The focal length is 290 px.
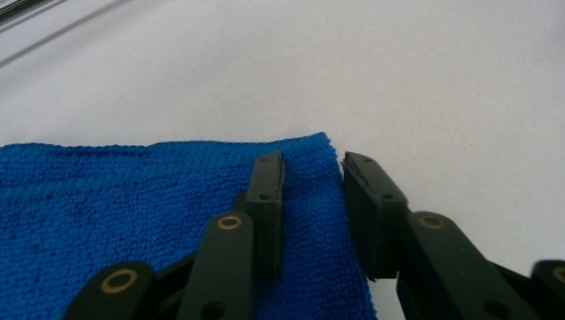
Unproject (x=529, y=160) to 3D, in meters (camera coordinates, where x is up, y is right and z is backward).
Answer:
(0.000, 0.110, -0.128)

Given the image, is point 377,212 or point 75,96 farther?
point 75,96

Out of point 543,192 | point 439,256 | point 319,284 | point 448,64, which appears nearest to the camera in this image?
point 439,256

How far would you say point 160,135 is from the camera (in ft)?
0.410

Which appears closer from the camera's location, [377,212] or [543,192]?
[377,212]

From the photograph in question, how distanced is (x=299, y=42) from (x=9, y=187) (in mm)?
130

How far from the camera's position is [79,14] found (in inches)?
5.86

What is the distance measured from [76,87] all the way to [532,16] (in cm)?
24.3

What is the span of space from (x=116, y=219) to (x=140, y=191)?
0.011 meters

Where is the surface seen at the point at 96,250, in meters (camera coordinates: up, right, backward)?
(-0.027, -0.056, -0.086)

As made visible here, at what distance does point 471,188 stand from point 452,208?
0.013 m

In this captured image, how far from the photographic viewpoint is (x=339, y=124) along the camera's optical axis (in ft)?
0.430

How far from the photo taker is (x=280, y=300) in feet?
0.256

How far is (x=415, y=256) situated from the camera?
0.061 metres

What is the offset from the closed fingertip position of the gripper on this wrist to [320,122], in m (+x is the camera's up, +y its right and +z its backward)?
(0.025, 0.007, -0.018)

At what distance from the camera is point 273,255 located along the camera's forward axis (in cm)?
7.3

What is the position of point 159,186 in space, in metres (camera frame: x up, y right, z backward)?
(-0.008, -0.041, -0.095)

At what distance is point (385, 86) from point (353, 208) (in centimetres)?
8.0

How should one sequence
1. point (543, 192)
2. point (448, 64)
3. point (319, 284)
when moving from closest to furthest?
point (319, 284) < point (543, 192) < point (448, 64)

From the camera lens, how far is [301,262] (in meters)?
0.082

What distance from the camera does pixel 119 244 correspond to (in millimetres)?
88

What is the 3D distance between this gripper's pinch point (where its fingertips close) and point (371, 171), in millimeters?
33

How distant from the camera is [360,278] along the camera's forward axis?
8.0cm

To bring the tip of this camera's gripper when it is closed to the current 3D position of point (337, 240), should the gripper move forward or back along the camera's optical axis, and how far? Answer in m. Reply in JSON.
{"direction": "back", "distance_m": 0.029}

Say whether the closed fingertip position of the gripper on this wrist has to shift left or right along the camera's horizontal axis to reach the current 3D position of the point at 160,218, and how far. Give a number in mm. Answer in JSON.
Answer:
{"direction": "left", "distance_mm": 48}

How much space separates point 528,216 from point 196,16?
0.180m

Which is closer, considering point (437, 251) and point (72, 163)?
point (437, 251)
